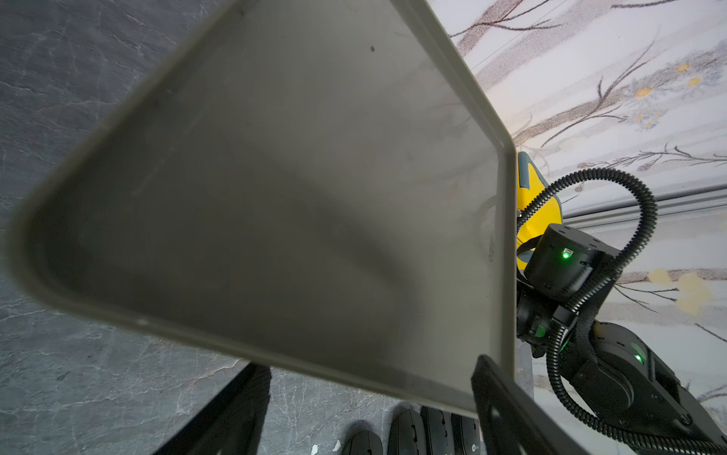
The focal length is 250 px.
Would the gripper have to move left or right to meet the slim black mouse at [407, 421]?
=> Right, judging by the image.
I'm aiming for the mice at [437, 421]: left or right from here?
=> Easy: right.
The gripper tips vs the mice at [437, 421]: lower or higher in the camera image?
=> The gripper tips are higher in the camera image.
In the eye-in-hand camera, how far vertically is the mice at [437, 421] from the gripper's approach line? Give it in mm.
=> It's 331 mm down.
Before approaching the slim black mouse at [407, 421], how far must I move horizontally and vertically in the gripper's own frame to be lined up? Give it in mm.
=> It's 53 mm right and 297 mm down in the gripper's frame.
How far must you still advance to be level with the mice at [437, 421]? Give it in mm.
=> About 154 mm, forward only.
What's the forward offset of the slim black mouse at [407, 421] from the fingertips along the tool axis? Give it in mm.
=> 136 mm from the fingertips.
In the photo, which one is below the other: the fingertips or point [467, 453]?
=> Point [467, 453] appears below the fingertips in the photo.
